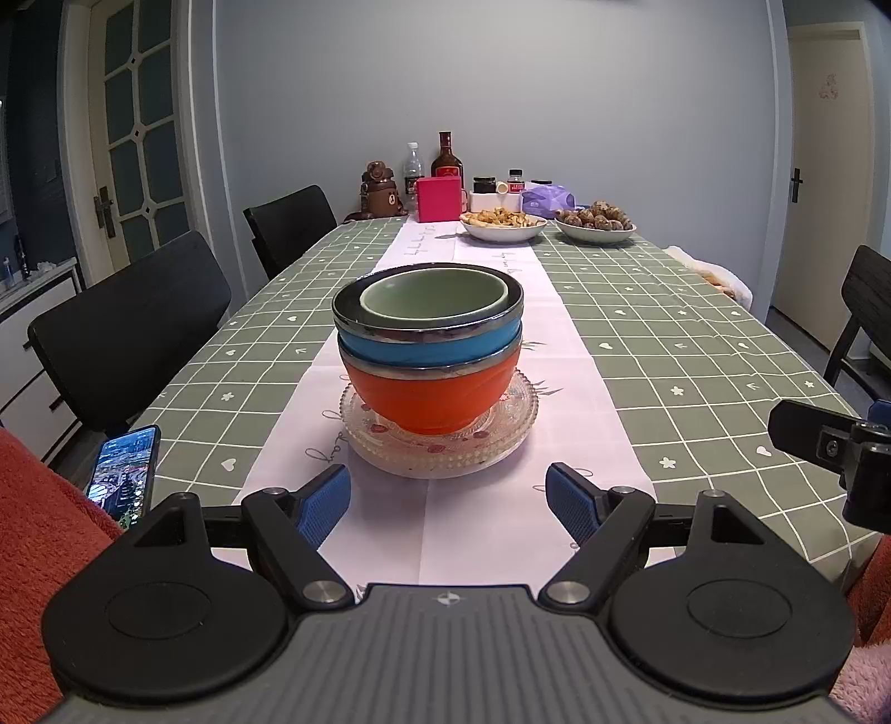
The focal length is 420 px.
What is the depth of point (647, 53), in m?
0.933
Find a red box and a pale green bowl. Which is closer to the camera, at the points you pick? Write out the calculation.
Red box: at (437, 192), depth ~ 99.9 cm
Pale green bowl: at (453, 295), depth ~ 29.0 cm
Comparison: 29.0 < 99.9
Closer to the camera: pale green bowl
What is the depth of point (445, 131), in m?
1.065
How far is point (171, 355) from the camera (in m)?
0.543
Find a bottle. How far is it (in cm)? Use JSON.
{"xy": [412, 169], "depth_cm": 113.6}
